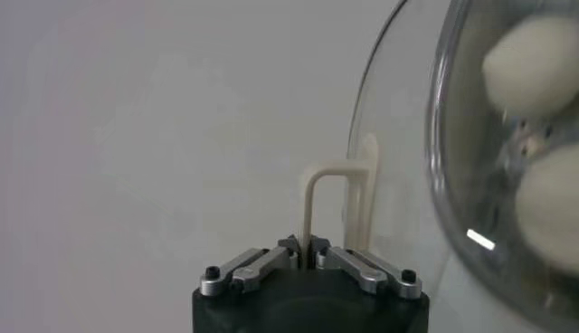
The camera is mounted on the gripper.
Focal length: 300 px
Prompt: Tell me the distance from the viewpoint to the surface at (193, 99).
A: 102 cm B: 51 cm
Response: B

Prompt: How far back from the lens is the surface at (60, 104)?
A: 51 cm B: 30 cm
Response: A

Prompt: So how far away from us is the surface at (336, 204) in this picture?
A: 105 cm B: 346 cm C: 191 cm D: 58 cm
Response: D

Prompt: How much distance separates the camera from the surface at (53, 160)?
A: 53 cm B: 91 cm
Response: A

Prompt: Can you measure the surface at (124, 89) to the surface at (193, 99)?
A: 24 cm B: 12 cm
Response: B

